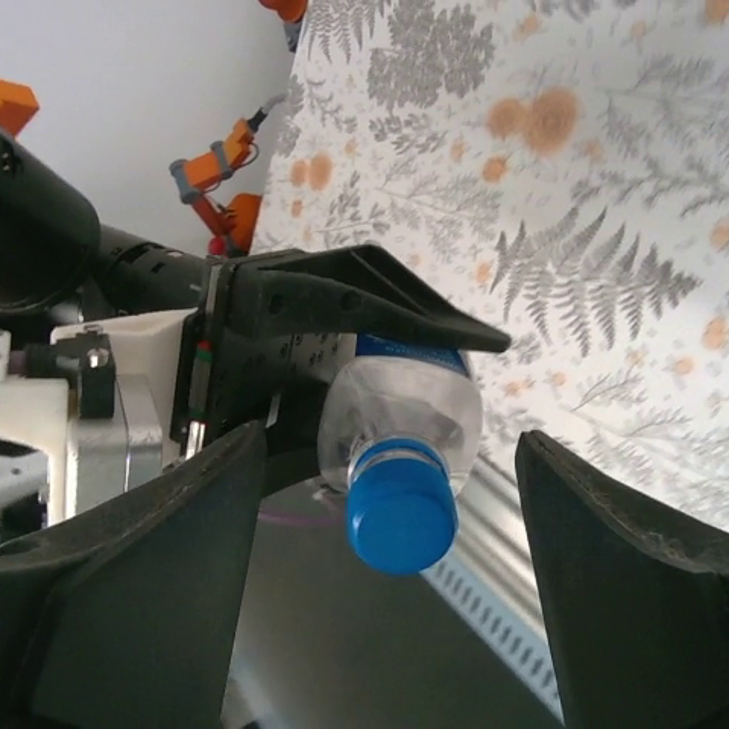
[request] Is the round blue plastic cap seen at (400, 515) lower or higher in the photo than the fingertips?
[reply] Lower.
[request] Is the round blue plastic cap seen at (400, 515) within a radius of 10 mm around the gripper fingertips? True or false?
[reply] False.
